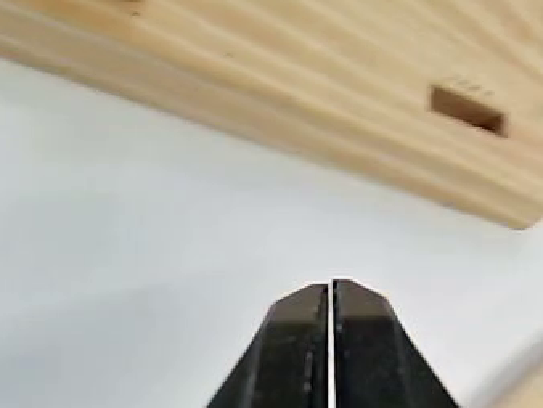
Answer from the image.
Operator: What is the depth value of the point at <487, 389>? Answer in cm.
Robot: I'd say 16.0 cm.
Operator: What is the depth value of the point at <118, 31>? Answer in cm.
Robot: I'd say 14.7 cm.
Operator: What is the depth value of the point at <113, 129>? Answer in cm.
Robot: I'd say 16.6 cm.
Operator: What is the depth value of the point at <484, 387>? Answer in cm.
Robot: I'd say 16.0 cm.
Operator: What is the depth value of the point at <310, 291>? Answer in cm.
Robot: I'd say 8.7 cm.
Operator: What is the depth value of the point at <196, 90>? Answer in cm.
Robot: I'd say 15.7 cm.
